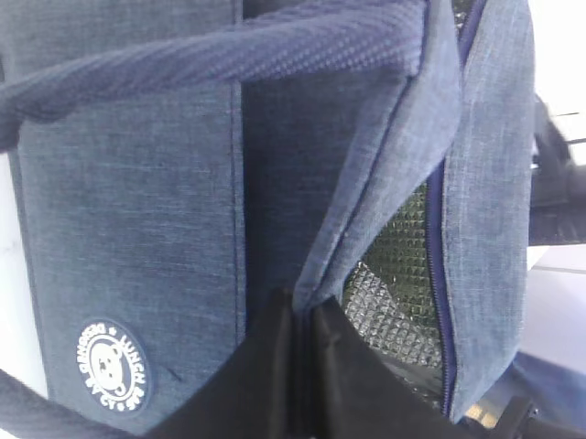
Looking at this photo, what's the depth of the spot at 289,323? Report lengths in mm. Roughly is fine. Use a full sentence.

The spot at 289,323 has a depth from the camera of 99 mm.

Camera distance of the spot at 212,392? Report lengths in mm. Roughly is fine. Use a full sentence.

The z-distance from the camera to the spot at 212,392 is 73 mm.

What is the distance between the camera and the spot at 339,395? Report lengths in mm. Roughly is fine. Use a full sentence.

The distance between the lens and the spot at 339,395 is 73 mm.

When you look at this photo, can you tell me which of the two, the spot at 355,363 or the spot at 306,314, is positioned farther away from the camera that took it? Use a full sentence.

Of the spot at 355,363 and the spot at 306,314, the more distant from the viewpoint is the spot at 306,314.

